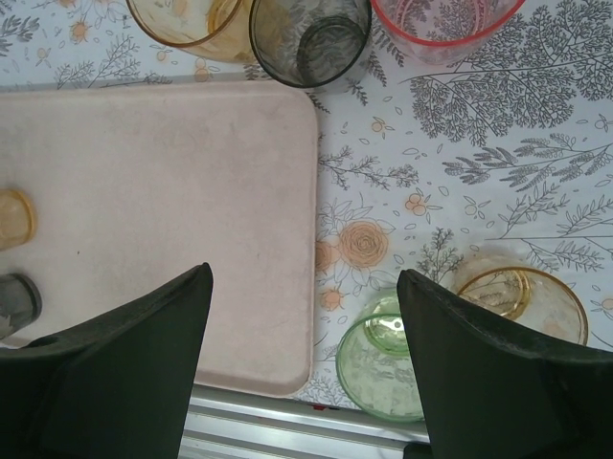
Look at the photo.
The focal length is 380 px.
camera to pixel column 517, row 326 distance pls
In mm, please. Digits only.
89
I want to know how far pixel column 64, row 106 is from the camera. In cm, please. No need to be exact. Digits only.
36
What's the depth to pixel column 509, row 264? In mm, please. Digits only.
212
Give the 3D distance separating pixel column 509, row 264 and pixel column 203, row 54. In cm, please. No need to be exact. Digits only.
23
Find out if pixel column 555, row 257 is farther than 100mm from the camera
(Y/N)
Y
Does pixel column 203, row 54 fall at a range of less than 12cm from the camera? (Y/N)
N
